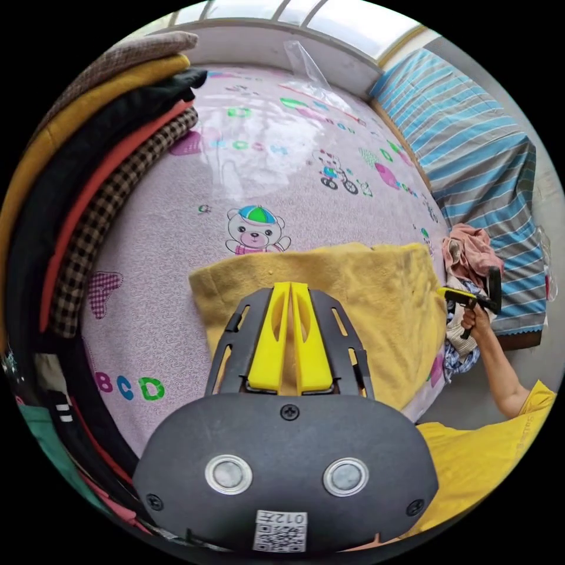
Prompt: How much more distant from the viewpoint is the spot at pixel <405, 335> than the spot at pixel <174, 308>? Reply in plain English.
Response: The additional distance from the camera to the spot at pixel <405, 335>, beyond the spot at pixel <174, 308>, is 0.062 m.

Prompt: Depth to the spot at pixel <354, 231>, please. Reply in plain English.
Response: In this image, the depth of the spot at pixel <354, 231> is roughly 0.431 m.

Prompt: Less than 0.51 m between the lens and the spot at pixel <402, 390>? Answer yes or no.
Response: yes

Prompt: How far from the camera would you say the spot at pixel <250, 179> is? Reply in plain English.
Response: In this image, the depth of the spot at pixel <250, 179> is roughly 0.351 m.

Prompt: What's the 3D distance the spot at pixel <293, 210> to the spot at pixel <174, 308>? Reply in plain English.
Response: The distance from the spot at pixel <293, 210> to the spot at pixel <174, 308> is 0.332 m.

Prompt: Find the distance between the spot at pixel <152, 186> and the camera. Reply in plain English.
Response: The spot at pixel <152, 186> sits 0.264 m from the camera.

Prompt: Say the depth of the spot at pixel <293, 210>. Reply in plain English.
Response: The spot at pixel <293, 210> lies at roughly 0.373 m from the camera.

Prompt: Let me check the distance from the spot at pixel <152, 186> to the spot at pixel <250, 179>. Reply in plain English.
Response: The distance separating the spot at pixel <152, 186> and the spot at pixel <250, 179> is roughly 0.241 m.

